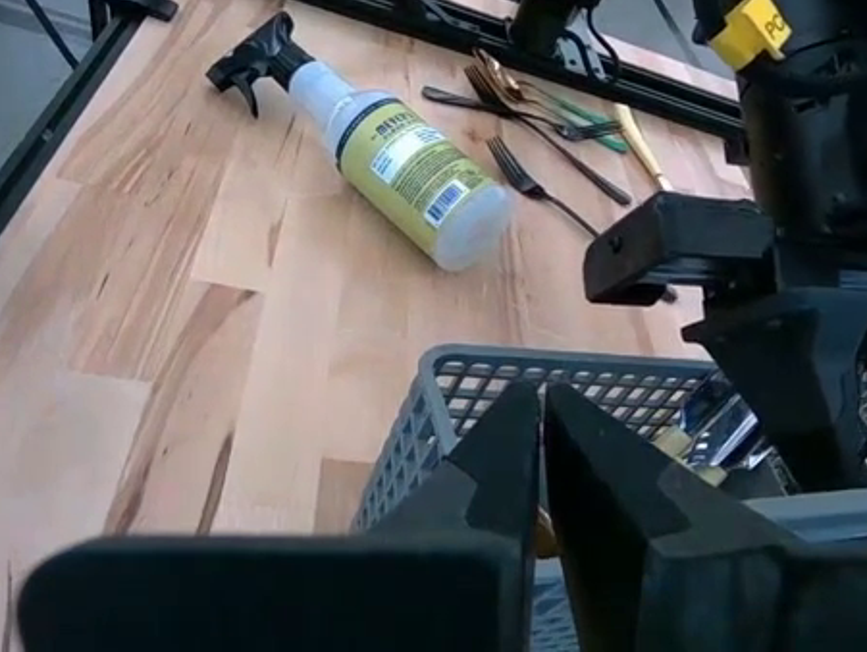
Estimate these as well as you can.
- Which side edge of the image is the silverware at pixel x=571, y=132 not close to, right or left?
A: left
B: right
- A
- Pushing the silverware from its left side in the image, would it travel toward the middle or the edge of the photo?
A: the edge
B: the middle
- A
